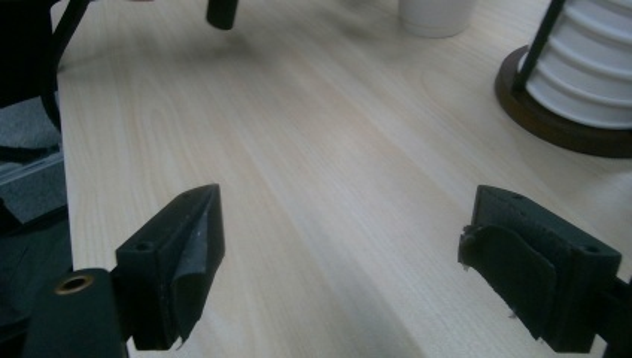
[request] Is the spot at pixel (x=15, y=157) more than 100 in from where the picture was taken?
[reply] no
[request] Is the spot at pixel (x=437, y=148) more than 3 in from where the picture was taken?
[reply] yes
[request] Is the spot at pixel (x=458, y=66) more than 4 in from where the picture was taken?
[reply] yes
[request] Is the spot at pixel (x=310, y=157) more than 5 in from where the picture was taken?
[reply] yes
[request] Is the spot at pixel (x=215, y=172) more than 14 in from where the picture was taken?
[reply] no
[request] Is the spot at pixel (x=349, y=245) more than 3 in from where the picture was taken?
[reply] yes
